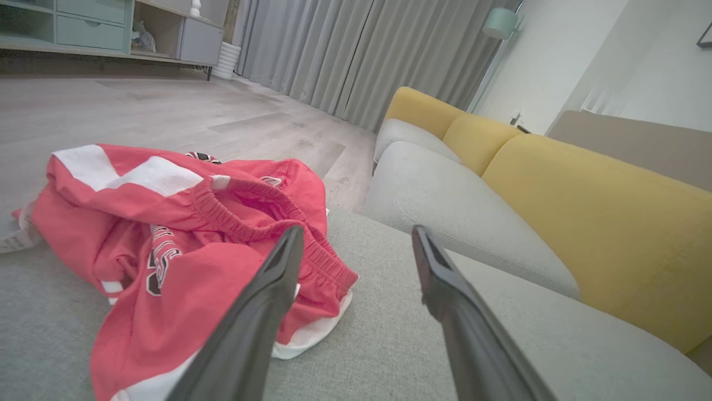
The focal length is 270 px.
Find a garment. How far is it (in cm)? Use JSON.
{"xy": [164, 223], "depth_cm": 18.3}
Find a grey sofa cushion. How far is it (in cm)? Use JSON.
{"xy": [426, 191], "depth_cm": 79.0}
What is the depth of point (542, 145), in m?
1.252
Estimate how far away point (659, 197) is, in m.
0.662
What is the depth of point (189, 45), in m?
2.111
